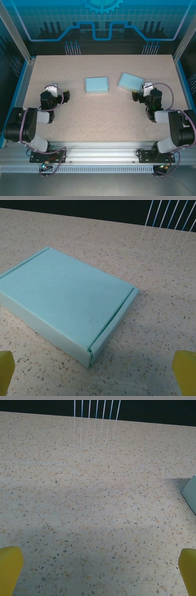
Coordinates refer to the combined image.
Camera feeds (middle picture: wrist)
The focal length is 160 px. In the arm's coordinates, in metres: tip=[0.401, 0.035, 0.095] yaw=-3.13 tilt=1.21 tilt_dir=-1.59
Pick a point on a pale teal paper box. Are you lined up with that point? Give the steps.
Pale teal paper box: pixel (63, 296)
Where the gripper would land if lowered straight down: (87, 393)
Error right in the picture: about -0.029 m
Error up in the picture: about 0.087 m
Picture right, in the arm's axes = (cos(yaw), sin(yaw)) = (cos(-3.13), sin(-3.13)) = (-1.000, -0.012)
Picture up, in the arm's axes = (-sin(yaw), cos(yaw)) = (0.012, -1.000)
Move = error right * picture right + error up * picture up = -0.029 * (-1.000, -0.012) + 0.087 * (0.012, -1.000) = (0.030, -0.087) m
Goal = tip + move = (0.401, 0.035) + (0.030, -0.087) = (0.431, -0.052) m
Distance to move = sqrt(0.030^2 + (-0.087)^2) = 0.092 m
Lined up (within 0.02 m)? 0.092 >= 0.02, so no
